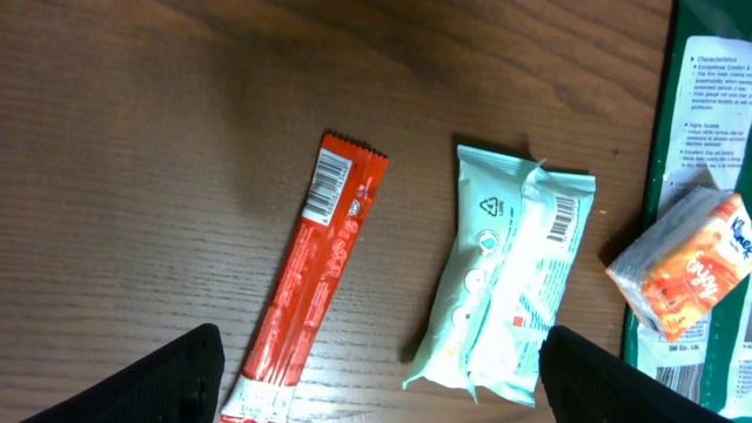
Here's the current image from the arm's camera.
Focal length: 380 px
Seen from the camera, does reaching the red stick pack at (350, 166) from its left put the hand between the pale green pack at (525, 205) and the red stick pack at (350, 166)?
(A) no
(B) yes
A
Which side edge of the image does the pale green pack at (525, 205) manage to be nearer to than the red stick pack at (350, 166), right or left?
(A) left
(B) right
B
